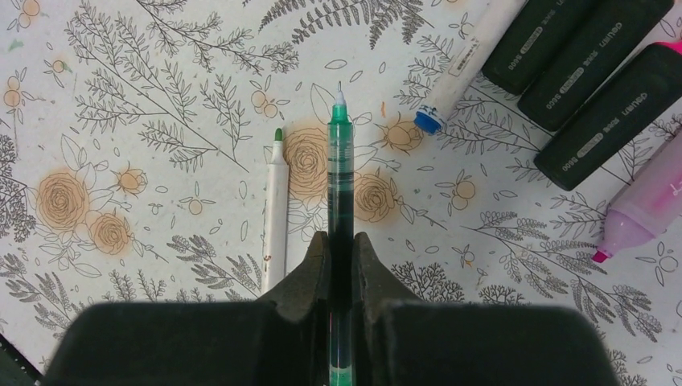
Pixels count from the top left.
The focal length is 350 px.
Along the camera's viewing axis, the point at (321,270) is 10 centimeters out.
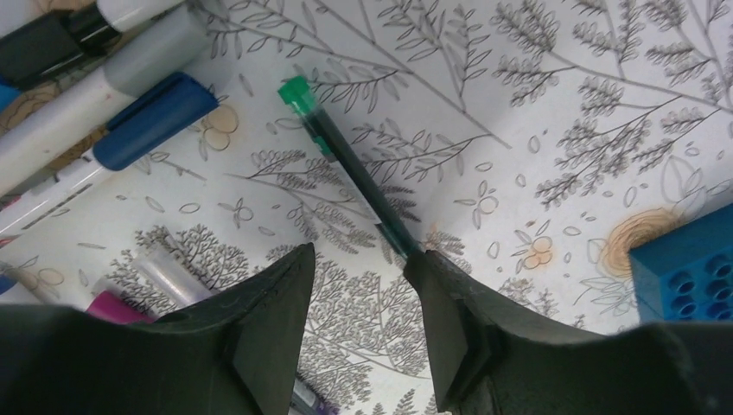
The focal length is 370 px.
Along the camera's viewing axis, the point at (106,137) is 11 centimeters out.
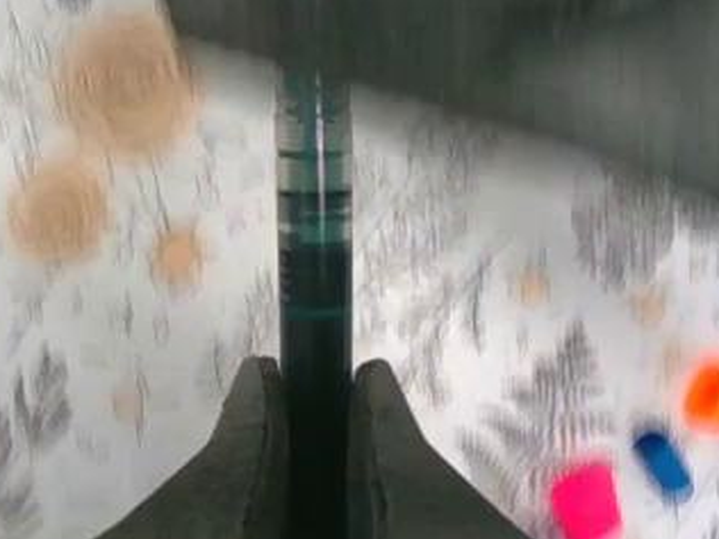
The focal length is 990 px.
Along the camera's viewing axis, the point at (37,137) is 27 centimeters out.
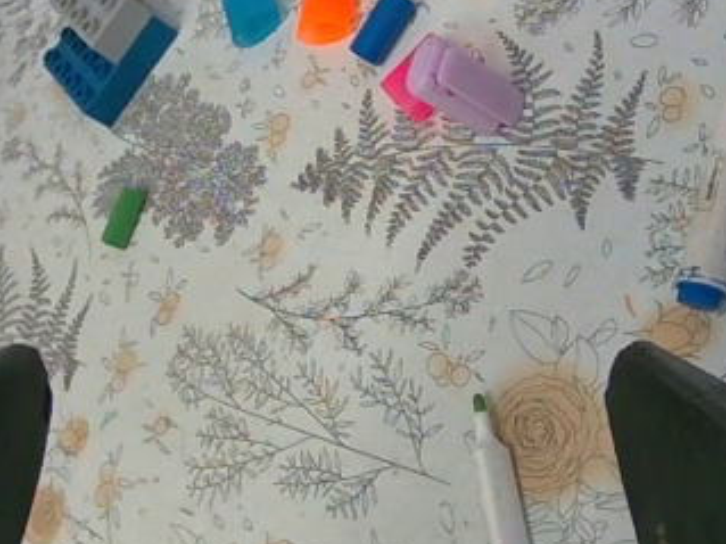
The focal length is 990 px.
Along the camera's viewing axis, the point at (620,180) is 34 centimeters out.
